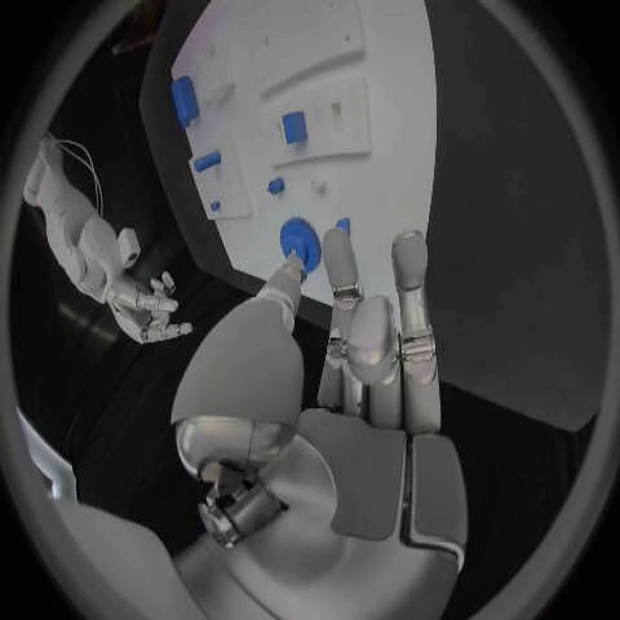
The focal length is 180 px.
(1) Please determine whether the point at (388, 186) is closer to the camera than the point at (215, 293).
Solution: Yes
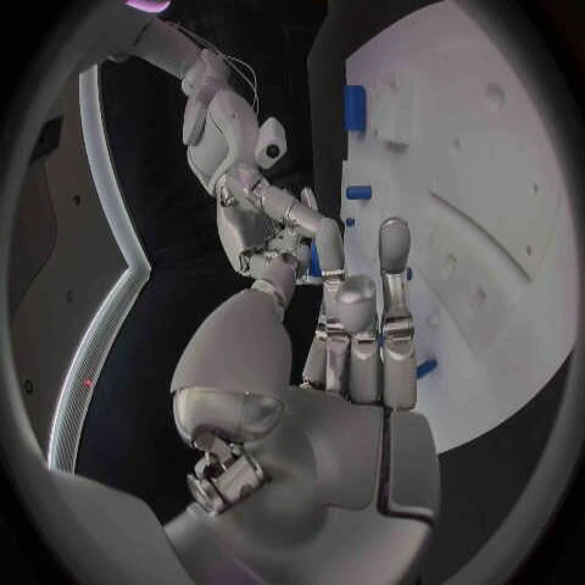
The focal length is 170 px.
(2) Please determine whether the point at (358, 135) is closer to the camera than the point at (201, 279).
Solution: Yes
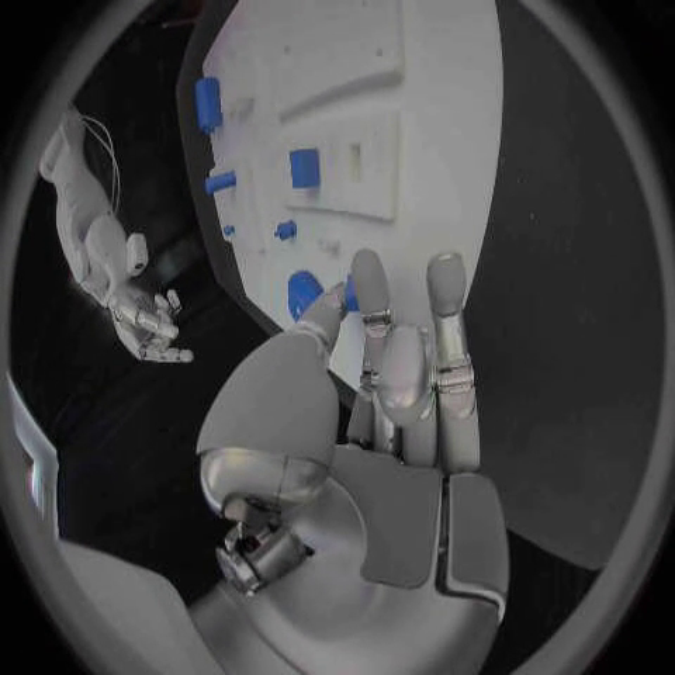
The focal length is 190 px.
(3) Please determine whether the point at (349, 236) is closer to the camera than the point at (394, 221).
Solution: No
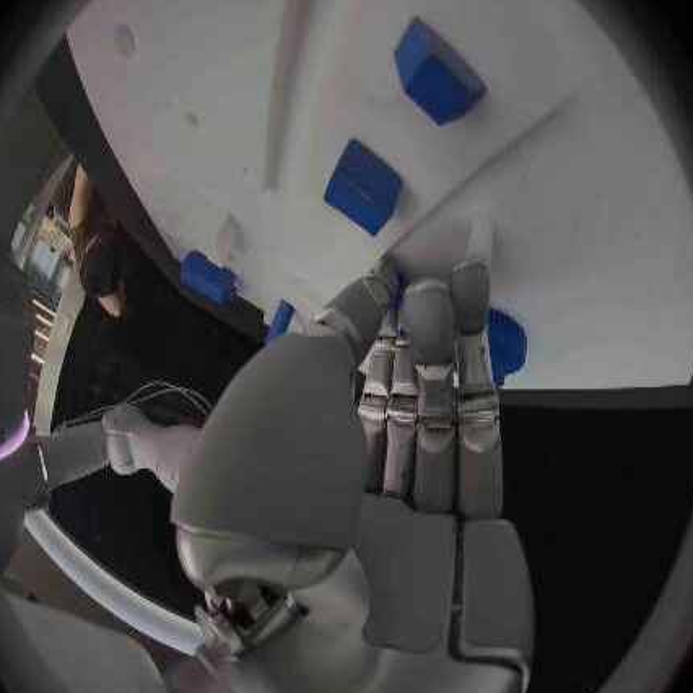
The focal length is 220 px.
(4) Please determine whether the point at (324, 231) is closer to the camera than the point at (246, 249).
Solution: Yes
